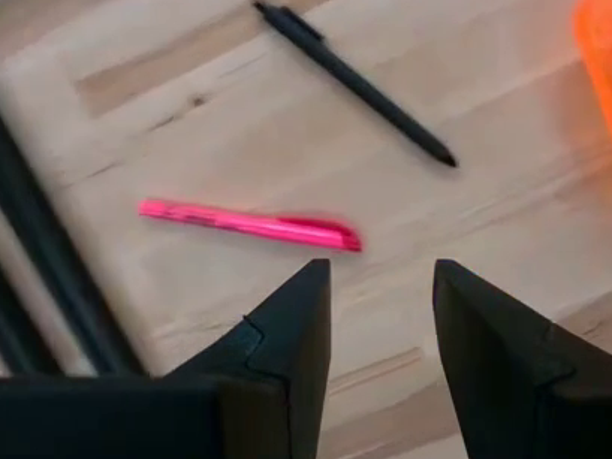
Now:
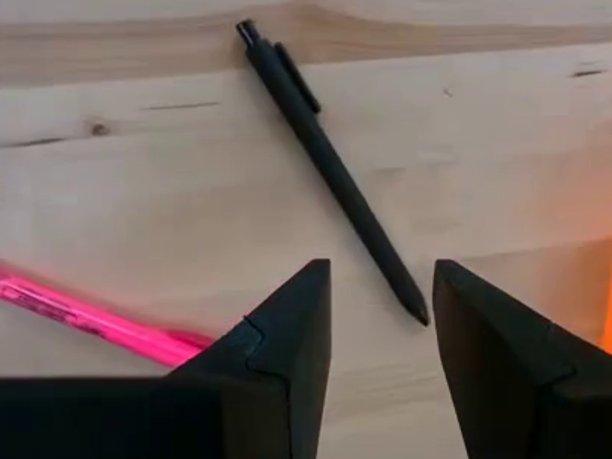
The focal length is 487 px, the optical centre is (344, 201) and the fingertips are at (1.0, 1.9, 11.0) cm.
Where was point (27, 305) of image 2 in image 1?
[191, 221]
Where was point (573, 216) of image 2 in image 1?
[547, 47]
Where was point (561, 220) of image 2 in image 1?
[538, 54]
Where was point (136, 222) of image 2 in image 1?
[237, 151]
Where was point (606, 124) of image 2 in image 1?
out of view
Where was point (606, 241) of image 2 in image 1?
[580, 61]
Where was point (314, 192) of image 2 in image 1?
[342, 96]
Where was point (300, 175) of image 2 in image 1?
[328, 87]
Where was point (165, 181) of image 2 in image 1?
[247, 119]
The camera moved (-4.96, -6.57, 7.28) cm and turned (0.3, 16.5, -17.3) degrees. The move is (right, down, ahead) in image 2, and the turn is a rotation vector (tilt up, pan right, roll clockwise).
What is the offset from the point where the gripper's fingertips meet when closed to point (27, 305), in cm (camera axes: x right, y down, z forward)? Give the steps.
In image 1: (191, 221)
Lens distortion: small
Without the rotation = (191, 221) rotated by (-0.3, -16.5, 17.3) degrees = (19, 150)
Parallax in y = 150 - 305 = -155 px
Pixels from centre = 150 - 201 = -51 px
Depth = (focal length * move down - pixels from centre * move ahead) / parallax = (487 * (-6.57) - (-51) * 7.28) / (-155) = (-3199.59 - (-371.28)) / (-155) = -2828.31 / (-155) = 18.2 cm
Right of the camera ≈ -12.0 cm
Down from the camera ≈ 4.0 cm
From the fingertips = (right, down, depth) - fingertips = (-12.0, 4.0, 18.2) - (1.0, 1.9, 11.0) = (-13.0, 2.1, 7.2) cm
Between the fingers? no
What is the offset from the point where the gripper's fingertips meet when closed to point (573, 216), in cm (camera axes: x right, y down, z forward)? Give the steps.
In image 1: (547, 47)
Lens distortion: small
Without the rotation = (547, 47) rotated by (-0.3, -16.5, 17.3) degrees = (430, 104)
Parallax in x = 430 - 573 = -143 px
Pixels from centre = 430 - 344 = 86 px
Depth = (focal length * move right - pixels from centre * move ahead) / parallax = (487 * (-4.96) - 86 * 7.28) / (-143) = (-2415.52 - 626.08) / (-143) = -3041.6 / (-143) = 21.3 cm
Right of the camera = (x - centre x) * depth / focal length = (573 - 344) * 21.3 / 487 = 10.0 cm
Down from the camera = (y - centre y) * depth / focal length = (216 - 201) * 21.3 / 487 = 0.7 cm
From the fingertips = (right, down, depth) - fingertips = (10.0, 0.7, 21.3) - (1.0, 1.9, 11.0) = (9.0, -1.2, 10.3) cm
Between the fingers? no
